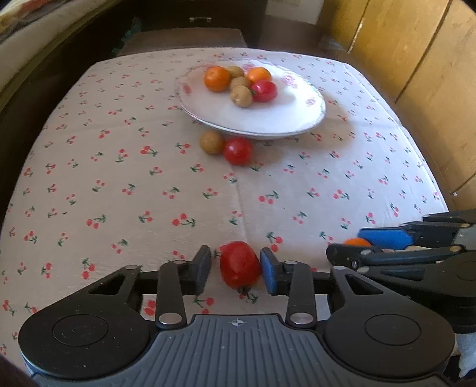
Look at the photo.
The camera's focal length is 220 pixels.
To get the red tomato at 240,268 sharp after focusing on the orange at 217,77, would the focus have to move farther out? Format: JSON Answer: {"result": "no"}
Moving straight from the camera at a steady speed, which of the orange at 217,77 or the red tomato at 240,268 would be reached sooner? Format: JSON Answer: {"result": "the red tomato"}
